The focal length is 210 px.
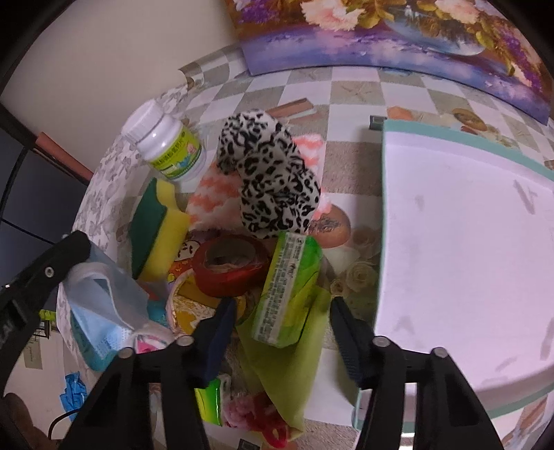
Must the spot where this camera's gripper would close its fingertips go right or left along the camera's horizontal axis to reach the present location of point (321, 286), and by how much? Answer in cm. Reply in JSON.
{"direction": "right", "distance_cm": 2.9}

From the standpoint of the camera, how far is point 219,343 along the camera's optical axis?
0.274ft

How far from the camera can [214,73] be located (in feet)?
1.027

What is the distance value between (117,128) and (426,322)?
1.019m

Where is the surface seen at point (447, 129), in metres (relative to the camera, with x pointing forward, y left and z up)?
(0.123, -0.146, 0.100)

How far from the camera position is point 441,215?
0.132 meters

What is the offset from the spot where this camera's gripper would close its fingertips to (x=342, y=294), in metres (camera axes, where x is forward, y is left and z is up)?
(0.015, -0.043, 0.001)

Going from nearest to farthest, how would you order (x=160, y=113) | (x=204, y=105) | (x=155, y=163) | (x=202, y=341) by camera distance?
(x=202, y=341) → (x=160, y=113) → (x=155, y=163) → (x=204, y=105)

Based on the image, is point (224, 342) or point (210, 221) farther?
point (210, 221)

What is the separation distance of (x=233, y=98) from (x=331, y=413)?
1.301 feet

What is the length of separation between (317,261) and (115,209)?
348mm

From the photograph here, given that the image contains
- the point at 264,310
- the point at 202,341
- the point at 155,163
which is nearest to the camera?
the point at 202,341

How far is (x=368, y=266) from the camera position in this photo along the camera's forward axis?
14.5cm

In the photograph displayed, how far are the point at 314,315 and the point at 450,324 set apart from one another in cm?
10.4

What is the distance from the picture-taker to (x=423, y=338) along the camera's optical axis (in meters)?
0.114

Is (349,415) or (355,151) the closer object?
(349,415)

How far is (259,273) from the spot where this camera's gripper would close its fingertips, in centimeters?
2.4

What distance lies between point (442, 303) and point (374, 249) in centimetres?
6.8

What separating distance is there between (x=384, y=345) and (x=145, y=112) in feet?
0.801

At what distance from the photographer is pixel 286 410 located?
0.319 ft

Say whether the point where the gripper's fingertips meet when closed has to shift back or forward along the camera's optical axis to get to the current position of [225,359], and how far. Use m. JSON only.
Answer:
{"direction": "forward", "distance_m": 0.024}

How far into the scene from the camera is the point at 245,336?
0.405 ft

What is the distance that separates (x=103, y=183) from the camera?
34.7 centimetres

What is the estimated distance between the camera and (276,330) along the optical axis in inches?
4.07

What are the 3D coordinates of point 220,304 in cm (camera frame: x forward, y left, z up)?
(10.3, 3.1, -3.1)

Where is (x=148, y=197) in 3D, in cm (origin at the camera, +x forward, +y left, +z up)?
(18.3, 13.5, 4.8)
